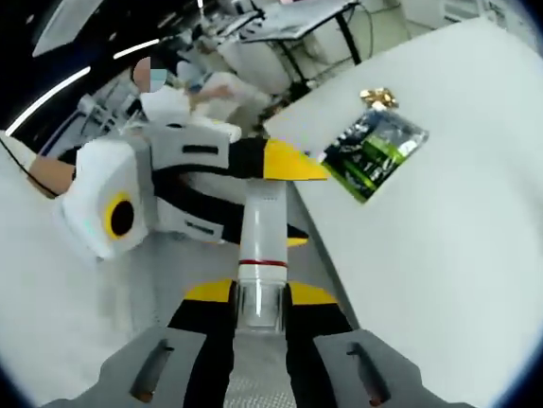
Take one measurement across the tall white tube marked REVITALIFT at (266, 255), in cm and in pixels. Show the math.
Real size ~ 2.7 cm
Edge pixels: (240, 254), (286, 257)
Size in the image = sqrt((286 - 240)**2 + (257 - 254)**2) = 46 px
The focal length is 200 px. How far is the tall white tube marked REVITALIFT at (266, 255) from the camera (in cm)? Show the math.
Distance from the camera = focal length * real size / size in the image = 200 * 2.7 / 46 = 11.7 cm
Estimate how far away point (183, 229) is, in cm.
15.4
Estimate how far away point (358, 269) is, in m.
0.198
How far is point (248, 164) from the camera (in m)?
0.129
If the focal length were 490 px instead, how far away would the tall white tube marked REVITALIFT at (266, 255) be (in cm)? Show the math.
Distance from the camera = focal length * real size / size in the image = 490 * 2.7 / 46 = 28.8 cm
